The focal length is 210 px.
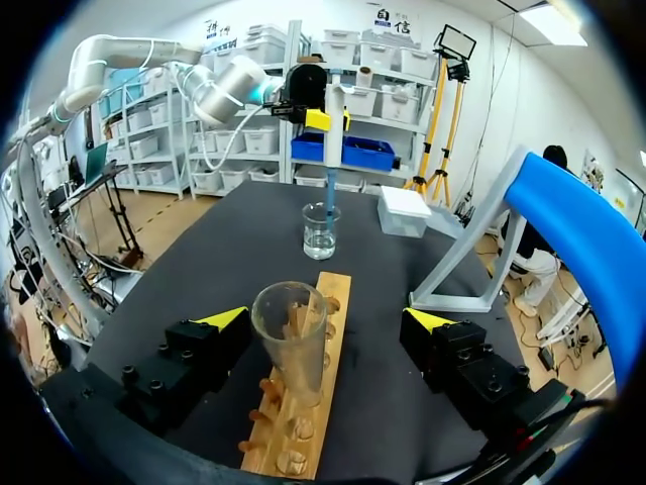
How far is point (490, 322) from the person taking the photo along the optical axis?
26.6 centimetres

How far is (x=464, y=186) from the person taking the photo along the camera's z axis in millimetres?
2055

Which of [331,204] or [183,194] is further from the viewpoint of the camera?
[183,194]

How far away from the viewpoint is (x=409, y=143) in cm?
197.0

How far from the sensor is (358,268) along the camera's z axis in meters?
0.370

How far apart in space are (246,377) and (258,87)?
1.742 ft

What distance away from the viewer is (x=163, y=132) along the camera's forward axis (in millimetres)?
2126

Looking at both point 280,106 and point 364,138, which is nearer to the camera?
point 280,106

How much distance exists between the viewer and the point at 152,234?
5.080 ft

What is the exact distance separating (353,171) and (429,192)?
34.33 inches

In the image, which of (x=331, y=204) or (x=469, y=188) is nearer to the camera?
(x=331, y=204)

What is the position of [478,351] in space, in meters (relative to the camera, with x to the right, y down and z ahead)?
(0.069, 0.052, 0.068)

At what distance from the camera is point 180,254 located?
1.145 feet

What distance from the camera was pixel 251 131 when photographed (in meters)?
1.624

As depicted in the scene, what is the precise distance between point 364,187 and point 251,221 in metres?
1.575

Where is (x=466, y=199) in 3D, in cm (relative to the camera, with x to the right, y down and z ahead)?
(160.9, -42.4, 205.7)

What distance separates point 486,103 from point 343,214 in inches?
93.59
